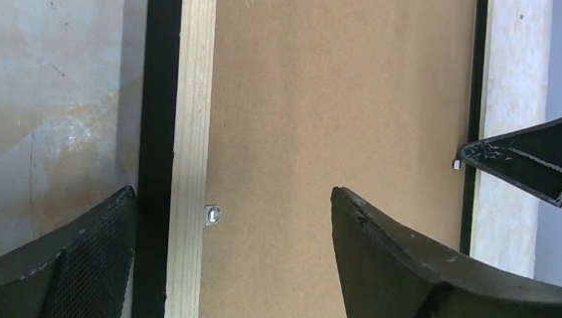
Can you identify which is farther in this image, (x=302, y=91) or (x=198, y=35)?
(x=302, y=91)

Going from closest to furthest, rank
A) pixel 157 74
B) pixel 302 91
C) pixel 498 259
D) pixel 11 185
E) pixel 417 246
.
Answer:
1. pixel 417 246
2. pixel 11 185
3. pixel 157 74
4. pixel 302 91
5. pixel 498 259

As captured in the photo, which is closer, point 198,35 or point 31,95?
point 31,95

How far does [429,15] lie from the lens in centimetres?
32.2

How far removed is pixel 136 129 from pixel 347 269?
0.277ft

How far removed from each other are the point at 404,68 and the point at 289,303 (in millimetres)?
173

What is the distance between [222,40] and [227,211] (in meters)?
0.07

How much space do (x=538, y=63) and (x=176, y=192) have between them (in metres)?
0.66

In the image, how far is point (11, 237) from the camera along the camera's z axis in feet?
0.39

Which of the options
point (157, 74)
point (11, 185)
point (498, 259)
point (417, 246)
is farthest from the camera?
point (498, 259)

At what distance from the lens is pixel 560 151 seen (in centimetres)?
33.2

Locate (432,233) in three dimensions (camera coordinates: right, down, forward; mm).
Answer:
(117, 58, 354)

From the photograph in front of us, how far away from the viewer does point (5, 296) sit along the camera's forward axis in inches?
2.36

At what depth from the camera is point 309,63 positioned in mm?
216

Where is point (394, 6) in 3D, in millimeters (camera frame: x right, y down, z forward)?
(71, -98, 279)

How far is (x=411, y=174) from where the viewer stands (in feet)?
1.05

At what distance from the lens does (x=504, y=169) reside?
35.4 centimetres

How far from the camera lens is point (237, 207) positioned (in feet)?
0.61

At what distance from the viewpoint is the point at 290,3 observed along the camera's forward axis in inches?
7.89

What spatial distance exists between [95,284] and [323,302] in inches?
6.55

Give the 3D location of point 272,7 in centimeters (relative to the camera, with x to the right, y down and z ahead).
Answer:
(-0.4, -6.8, 19.0)

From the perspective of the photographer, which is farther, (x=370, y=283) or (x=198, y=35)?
(x=198, y=35)

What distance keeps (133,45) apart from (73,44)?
22mm
